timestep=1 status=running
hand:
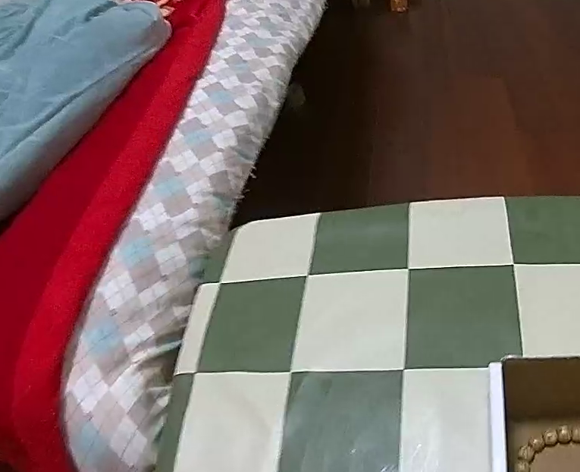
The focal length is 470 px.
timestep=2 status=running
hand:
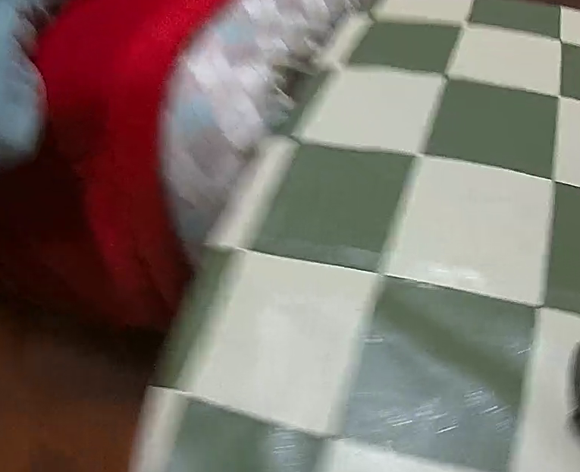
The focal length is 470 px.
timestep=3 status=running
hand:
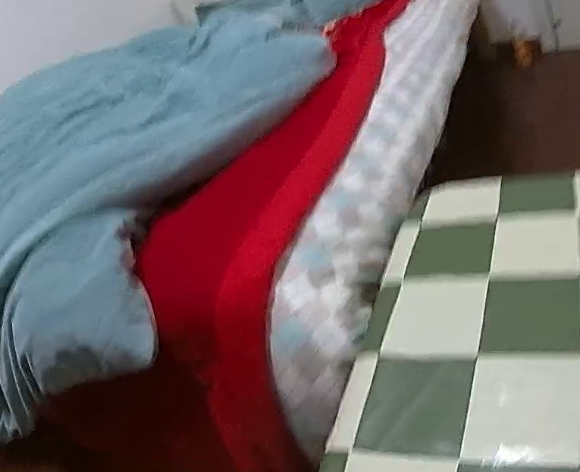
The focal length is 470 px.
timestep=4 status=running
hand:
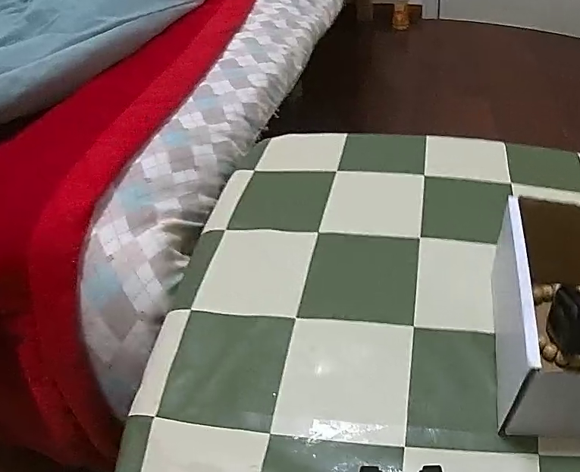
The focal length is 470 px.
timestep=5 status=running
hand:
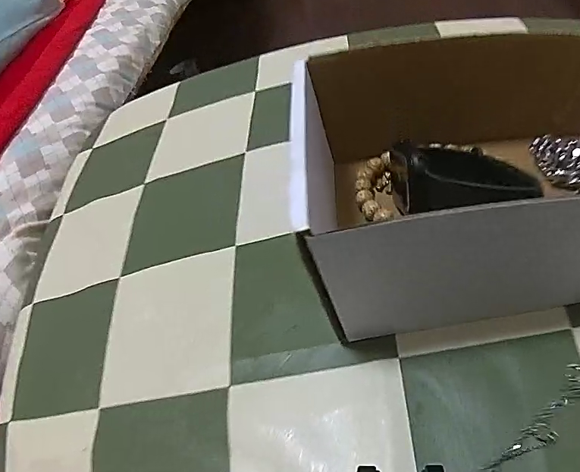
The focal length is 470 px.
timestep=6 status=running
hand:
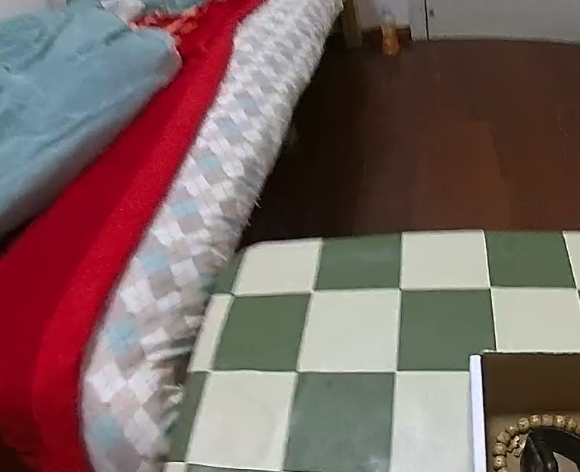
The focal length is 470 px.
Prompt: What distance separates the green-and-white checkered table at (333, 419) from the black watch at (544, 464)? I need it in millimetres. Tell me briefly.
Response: About 153 millimetres.

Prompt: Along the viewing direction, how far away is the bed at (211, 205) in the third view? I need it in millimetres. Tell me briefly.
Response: About 585 millimetres.

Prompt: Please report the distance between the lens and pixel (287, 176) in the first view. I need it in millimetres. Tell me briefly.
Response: 1215 millimetres, roughly.

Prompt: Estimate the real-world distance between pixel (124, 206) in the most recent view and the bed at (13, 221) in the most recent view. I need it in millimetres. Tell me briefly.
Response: That's roughly 173 millimetres.

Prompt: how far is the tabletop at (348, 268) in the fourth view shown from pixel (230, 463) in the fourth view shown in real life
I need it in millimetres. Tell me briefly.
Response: They're about 157 millimetres apart.

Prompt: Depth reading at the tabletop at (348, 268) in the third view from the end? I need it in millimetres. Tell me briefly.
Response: About 329 millimetres from the camera.

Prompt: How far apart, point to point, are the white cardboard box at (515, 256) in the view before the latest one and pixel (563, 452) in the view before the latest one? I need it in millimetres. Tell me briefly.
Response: roughly 78 millimetres

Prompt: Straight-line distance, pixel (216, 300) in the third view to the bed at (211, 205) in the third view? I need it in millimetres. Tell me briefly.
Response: ~181 millimetres

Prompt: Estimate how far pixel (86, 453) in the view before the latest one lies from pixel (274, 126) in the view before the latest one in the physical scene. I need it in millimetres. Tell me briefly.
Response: Best guess: 233 millimetres.

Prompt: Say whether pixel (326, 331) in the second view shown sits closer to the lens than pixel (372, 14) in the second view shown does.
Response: yes

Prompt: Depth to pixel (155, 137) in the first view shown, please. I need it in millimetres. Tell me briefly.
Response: Estimated at 545 millimetres.

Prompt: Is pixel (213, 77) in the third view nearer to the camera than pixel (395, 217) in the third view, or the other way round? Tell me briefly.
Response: The closer one is pixel (395, 217) in the third view.

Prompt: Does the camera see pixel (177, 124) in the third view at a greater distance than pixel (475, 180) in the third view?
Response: no

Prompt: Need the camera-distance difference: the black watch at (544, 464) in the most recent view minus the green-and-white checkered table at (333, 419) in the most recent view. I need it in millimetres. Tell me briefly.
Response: That's about -103 millimetres.

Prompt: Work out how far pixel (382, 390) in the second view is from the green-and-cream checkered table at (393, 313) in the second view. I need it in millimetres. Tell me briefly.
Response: I get 36 millimetres.

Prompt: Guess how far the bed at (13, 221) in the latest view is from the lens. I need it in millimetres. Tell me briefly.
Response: About 542 millimetres.

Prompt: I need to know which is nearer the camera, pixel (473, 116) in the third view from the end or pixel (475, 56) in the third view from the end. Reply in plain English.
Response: Going with pixel (473, 116) in the third view from the end.

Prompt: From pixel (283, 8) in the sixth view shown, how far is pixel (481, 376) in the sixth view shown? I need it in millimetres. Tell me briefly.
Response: Approximately 1138 millimetres.

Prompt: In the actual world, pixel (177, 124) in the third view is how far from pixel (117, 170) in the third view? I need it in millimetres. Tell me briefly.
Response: Around 135 millimetres.

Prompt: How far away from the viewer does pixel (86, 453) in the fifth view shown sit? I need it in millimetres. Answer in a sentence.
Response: The camera is 201 millimetres from pixel (86, 453) in the fifth view shown.

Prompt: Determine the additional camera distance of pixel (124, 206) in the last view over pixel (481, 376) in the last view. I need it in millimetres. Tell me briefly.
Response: Pixel (124, 206) in the last view is farther by 274 millimetres.

